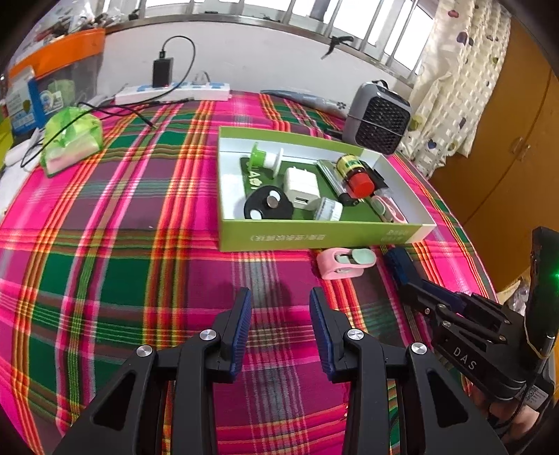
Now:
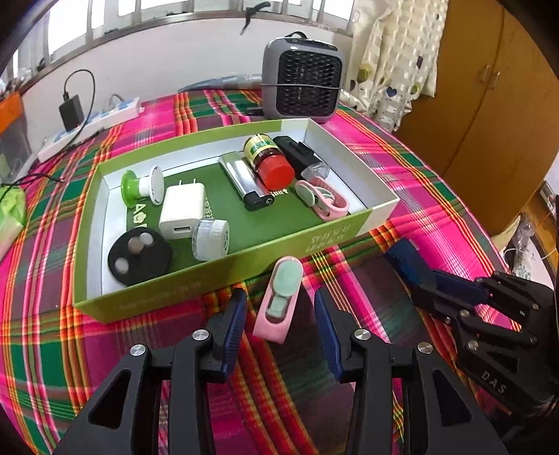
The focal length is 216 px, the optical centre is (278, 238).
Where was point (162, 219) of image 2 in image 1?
[291, 188]
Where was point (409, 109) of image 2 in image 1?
[443, 163]
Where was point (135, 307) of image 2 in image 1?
[268, 242]
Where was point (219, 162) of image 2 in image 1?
[316, 164]
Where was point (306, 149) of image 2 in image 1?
[379, 176]
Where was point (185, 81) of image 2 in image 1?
[262, 83]
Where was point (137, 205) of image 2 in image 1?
[251, 172]
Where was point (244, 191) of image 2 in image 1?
[339, 191]
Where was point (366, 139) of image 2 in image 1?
[411, 181]
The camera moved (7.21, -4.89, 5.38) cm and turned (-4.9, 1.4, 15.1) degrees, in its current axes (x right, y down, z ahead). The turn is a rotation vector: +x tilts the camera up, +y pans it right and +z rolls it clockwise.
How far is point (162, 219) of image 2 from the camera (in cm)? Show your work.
In image 1: (291, 188)
Lens distortion: too large to triangulate
Estimated depth: about 13.1 cm
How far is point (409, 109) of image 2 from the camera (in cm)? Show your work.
In image 1: (443, 163)
Lens distortion: too large to triangulate
Estimated depth: about 72.7 cm
